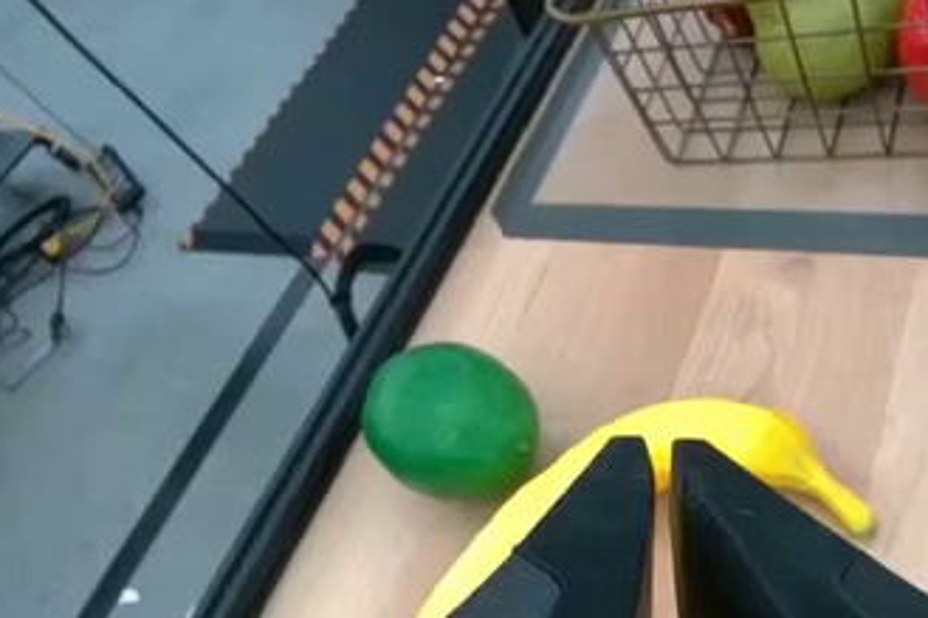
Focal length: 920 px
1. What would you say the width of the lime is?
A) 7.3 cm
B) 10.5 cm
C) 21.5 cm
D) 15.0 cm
A) 7.3 cm
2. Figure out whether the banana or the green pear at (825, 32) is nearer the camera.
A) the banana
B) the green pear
A) the banana
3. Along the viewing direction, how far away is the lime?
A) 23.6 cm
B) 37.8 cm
B) 37.8 cm
